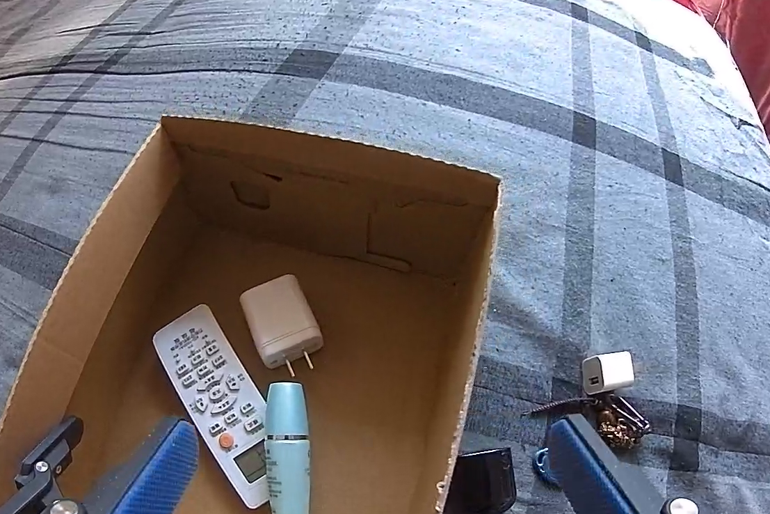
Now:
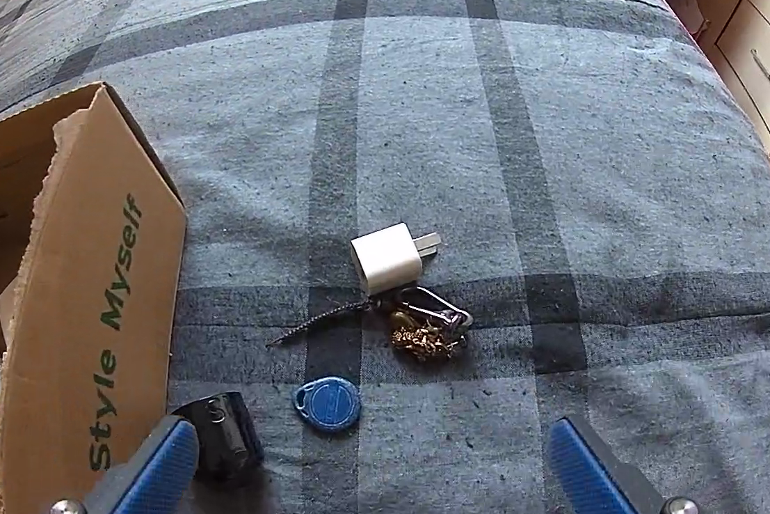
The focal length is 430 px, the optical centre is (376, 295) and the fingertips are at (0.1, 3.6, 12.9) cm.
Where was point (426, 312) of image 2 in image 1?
[624, 415]
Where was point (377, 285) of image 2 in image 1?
[605, 391]
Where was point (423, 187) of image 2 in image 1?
[631, 323]
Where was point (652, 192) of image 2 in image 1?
[752, 362]
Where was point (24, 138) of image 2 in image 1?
[376, 173]
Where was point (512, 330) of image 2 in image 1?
[663, 438]
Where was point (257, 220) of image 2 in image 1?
[524, 313]
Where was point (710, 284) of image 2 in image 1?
[769, 433]
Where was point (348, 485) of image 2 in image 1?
out of view
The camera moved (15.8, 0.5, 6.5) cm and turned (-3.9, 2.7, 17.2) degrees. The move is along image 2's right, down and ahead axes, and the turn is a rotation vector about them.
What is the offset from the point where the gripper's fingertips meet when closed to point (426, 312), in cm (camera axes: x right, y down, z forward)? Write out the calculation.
Same point in image 1: (624, 415)
Lens distortion: too large to triangulate
Depth by eye ≈ 21.3 cm
Right of the camera = (x - centre x) · depth / focal length = (426 - 376) · 21.3 / 430 = 2.5 cm
Down from the camera = (y - centre y) · depth / focal length = (312 - 295) · 21.3 / 430 = 0.8 cm
From the fingertips = (right, down, depth) - fingertips = (2.5, 0.8, 21.3) - (0.1, 3.6, 12.9) = (2.4, -2.8, 8.4) cm
Would closing now pinch that exact spot? no
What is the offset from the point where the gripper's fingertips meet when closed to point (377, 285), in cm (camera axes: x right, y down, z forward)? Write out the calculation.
Same point in image 1: (605, 391)
Lens distortion: too large to triangulate
Depth by eye ≈ 21.0 cm
Right of the camera = (x - centre x) · depth / focal length = (377 - 376) · 21.0 / 430 = 0.0 cm
Down from the camera = (y - centre y) · depth / focal length = (285 - 295) · 21.0 / 430 = -0.5 cm
From the fingertips = (right, down, depth) - fingertips = (0.0, -0.5, 21.0) - (0.1, 3.6, 12.9) = (-0.1, -4.1, 8.1) cm
Would closing now pinch that exact spot? no
